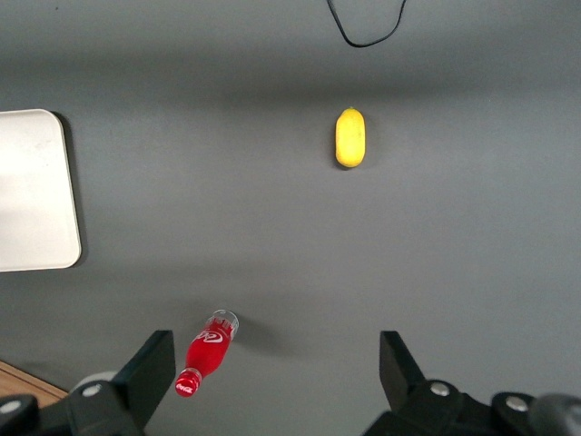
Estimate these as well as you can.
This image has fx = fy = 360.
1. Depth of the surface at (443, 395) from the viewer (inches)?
4 in
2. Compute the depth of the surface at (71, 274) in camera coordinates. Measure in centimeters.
61 cm
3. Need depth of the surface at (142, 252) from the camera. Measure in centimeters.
60 cm
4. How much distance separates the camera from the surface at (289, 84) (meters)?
0.55 m
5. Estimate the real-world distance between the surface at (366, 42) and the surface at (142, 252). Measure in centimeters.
48 cm
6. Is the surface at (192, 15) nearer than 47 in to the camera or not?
Yes
